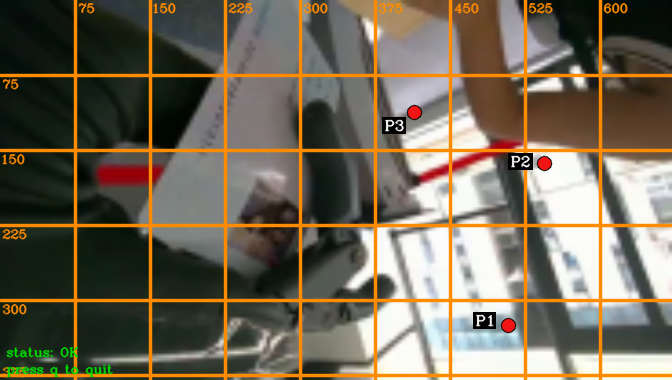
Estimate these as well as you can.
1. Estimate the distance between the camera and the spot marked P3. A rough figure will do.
3.8 meters.
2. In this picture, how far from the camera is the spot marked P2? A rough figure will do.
3.1 meters.
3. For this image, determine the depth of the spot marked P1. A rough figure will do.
3.4 meters.
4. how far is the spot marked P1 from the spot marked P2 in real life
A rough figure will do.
1.7 meters.
